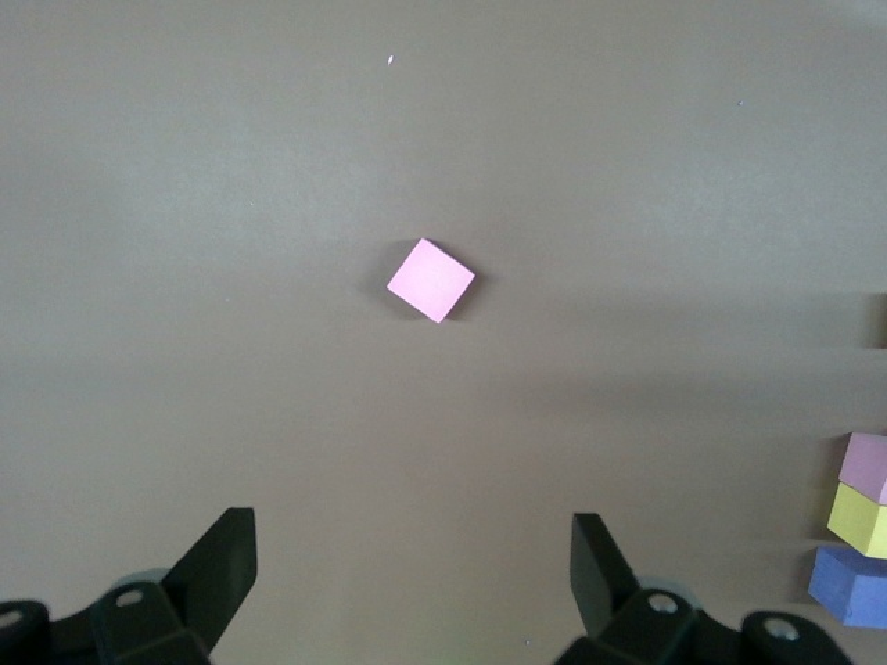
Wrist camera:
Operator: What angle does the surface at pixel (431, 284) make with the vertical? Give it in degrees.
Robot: roughly 89°
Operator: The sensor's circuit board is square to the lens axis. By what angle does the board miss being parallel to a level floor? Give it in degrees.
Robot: roughly 10°
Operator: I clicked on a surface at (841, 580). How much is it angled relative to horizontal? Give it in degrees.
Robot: roughly 81°
